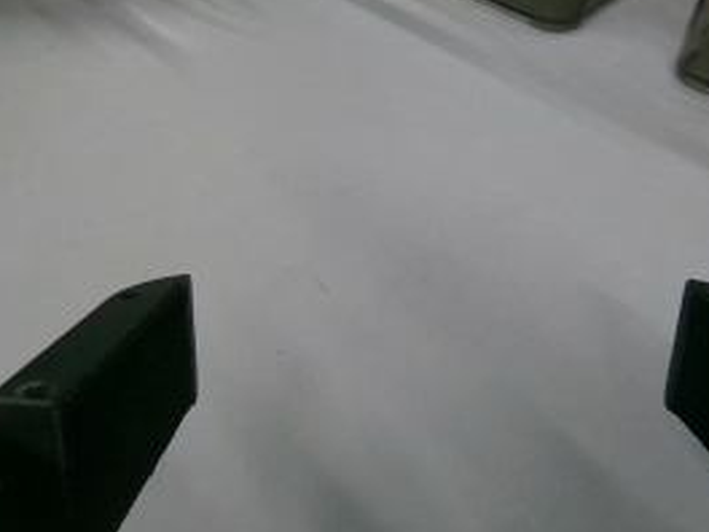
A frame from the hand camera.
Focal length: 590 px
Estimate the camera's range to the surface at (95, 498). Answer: 6.5 cm
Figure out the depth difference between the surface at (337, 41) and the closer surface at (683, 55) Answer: 3.6 cm
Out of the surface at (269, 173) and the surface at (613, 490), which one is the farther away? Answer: the surface at (269, 173)
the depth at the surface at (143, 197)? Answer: 17.4 cm
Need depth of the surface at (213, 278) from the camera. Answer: 15.3 cm
